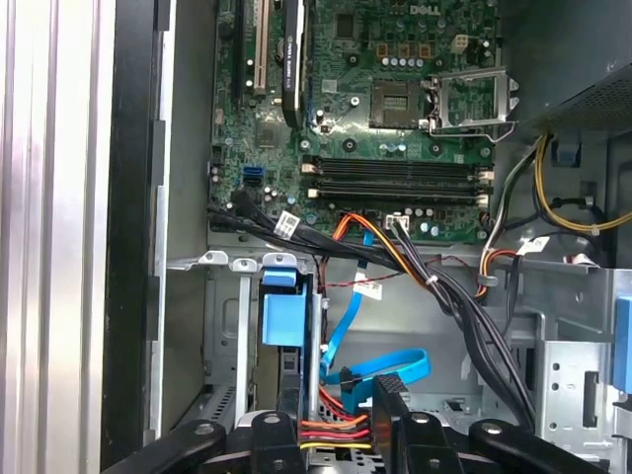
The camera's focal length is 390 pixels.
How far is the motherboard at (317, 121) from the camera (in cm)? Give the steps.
Actual size ≈ 22.8 cm
Edges: (212, 121), (484, 121)
Size in pixels = 484 − 212 = 272 px
Depth = focal length × actual size / size in pixels = 390 × 22.8 / 272 = 32.7 cm
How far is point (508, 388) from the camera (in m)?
0.232
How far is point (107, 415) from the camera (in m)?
0.186
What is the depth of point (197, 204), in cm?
30.7
